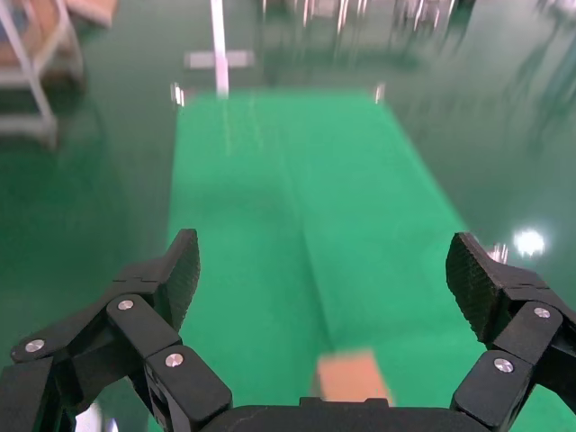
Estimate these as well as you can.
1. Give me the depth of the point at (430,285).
671 millimetres
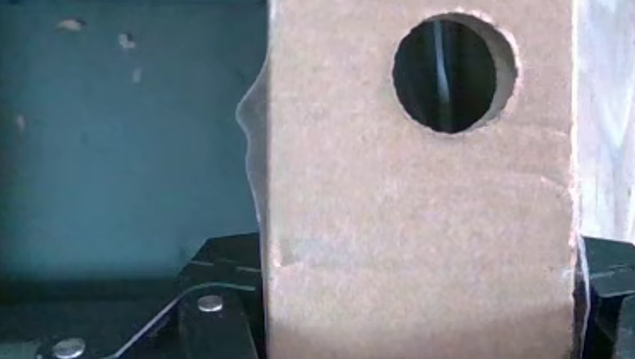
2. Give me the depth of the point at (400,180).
115 millimetres
